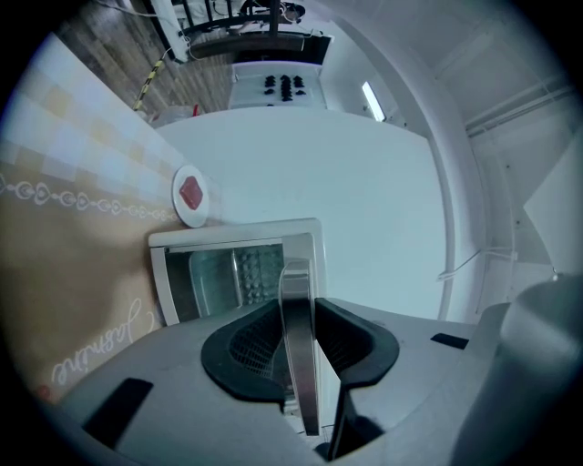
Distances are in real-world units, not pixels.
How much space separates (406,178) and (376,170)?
22.6cm

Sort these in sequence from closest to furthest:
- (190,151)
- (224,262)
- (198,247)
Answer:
(198,247), (224,262), (190,151)

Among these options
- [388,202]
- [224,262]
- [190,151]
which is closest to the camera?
[224,262]

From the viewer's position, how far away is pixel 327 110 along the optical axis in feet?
1.856

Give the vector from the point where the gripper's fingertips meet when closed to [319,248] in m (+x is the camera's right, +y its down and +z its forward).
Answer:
(0.022, -0.033, 0.059)

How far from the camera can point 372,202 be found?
582 mm

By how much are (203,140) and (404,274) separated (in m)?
1.179

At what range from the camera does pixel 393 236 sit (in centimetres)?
59.8

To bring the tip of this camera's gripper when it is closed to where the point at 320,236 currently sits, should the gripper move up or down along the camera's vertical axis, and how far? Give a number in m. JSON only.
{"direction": "up", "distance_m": 0.049}

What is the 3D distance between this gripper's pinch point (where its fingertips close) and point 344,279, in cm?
51.4

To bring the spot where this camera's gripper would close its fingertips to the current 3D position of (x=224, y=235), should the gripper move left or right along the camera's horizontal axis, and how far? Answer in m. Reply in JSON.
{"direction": "left", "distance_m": 0.095}

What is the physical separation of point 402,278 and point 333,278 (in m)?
0.412

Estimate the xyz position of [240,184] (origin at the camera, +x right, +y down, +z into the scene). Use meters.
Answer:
(-0.215, -0.187, 0.501)

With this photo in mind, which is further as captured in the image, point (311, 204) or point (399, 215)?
point (399, 215)

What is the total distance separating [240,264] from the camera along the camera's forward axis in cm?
38.9

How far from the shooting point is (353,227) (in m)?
0.566

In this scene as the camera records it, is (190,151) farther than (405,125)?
No

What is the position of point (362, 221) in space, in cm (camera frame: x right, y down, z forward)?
(29.3, -4.7, 57.2)

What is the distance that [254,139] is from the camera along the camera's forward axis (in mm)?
513

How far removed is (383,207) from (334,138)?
39.6cm

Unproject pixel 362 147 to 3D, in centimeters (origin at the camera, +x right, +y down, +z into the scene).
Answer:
(33.0, -41.9, 58.3)

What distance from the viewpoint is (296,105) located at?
7.982 ft

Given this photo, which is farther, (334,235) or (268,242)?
(334,235)

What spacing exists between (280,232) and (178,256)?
0.150 metres

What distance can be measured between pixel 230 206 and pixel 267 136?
343mm

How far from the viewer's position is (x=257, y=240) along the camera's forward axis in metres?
0.166

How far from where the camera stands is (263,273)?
0.401m
